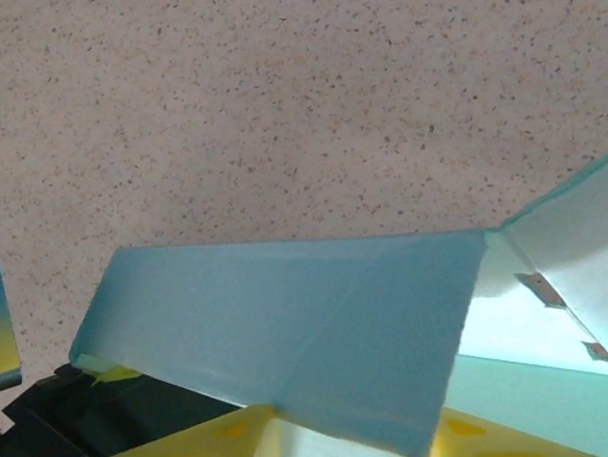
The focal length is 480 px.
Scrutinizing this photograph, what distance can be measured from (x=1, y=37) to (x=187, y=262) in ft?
1.247

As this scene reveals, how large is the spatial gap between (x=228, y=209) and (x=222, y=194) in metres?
0.011

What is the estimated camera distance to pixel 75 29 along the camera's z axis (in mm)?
385

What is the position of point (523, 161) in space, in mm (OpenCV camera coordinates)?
(121, -37, 258)

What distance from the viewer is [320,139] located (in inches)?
11.88

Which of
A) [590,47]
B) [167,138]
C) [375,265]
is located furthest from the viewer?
[167,138]

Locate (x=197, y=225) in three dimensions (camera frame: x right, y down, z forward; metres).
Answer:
(-0.071, -0.002, 0.326)

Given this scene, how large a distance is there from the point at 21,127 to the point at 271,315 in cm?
37.1

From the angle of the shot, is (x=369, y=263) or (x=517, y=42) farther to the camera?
(x=517, y=42)

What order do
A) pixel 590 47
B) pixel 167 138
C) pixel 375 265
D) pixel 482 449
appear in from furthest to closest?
1. pixel 167 138
2. pixel 590 47
3. pixel 375 265
4. pixel 482 449

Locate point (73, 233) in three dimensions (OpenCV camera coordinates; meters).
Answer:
(-0.168, 0.004, 0.362)

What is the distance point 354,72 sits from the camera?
0.299 m

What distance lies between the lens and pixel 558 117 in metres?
0.254

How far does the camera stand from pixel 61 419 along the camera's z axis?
159mm

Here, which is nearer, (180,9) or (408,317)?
(408,317)

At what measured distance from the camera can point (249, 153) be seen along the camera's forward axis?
31.8cm

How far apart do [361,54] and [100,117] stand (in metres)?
0.199

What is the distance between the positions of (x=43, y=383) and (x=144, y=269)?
64 millimetres

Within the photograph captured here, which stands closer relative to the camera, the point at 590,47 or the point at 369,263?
the point at 369,263

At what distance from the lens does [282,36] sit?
32.0 cm

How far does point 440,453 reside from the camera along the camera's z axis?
6.8cm

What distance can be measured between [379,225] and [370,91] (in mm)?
83

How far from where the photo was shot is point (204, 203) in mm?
326
